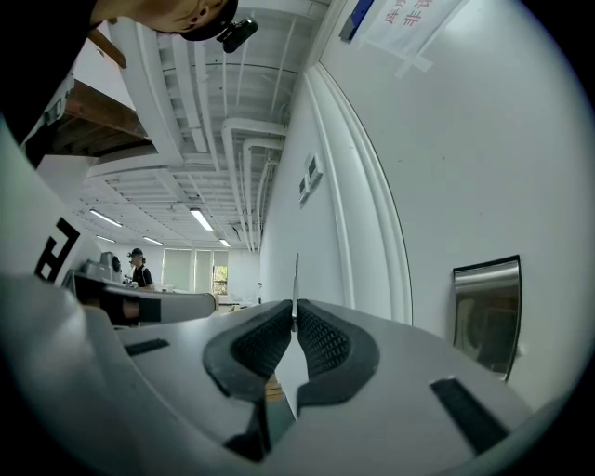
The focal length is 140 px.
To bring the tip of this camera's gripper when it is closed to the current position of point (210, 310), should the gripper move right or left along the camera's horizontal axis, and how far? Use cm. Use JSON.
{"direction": "left", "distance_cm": 8.8}

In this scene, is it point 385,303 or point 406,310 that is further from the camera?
point 385,303

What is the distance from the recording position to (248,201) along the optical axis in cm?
197.1

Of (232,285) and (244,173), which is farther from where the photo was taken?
(232,285)

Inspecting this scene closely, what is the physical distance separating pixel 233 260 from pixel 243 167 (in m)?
3.276

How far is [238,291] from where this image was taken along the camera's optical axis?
377.1cm

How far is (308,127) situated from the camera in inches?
20.01

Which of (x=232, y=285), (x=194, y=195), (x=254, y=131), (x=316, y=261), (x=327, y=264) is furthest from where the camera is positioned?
(x=232, y=285)

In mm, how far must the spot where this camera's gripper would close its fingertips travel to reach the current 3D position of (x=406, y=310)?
164

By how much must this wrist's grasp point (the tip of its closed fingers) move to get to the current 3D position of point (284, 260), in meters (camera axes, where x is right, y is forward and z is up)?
(-0.079, 0.786, -0.121)

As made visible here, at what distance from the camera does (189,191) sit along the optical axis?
2045 mm

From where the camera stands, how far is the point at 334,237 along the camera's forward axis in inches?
12.93

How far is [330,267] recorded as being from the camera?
342 millimetres

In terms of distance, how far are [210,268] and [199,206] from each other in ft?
7.068

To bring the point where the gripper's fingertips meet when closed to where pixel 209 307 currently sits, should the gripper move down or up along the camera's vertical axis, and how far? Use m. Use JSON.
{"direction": "down", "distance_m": 0.027}

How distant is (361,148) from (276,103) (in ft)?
3.717

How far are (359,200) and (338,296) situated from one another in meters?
0.212

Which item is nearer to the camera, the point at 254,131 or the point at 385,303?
the point at 385,303

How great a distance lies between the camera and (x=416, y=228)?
0.482ft

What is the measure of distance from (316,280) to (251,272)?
4.041m

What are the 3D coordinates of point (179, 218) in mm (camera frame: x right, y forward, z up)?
(-2578, 2533, 342)

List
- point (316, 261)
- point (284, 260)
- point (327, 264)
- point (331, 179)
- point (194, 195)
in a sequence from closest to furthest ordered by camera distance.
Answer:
point (331, 179)
point (327, 264)
point (316, 261)
point (284, 260)
point (194, 195)

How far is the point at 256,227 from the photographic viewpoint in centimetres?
316.4

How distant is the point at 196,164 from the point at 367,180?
1834 millimetres

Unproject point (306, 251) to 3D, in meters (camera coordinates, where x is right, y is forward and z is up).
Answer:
(0.030, 0.517, -0.066)

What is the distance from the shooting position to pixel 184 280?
11.757ft

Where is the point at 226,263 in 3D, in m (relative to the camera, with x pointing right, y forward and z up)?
(-2.144, 3.893, -0.892)
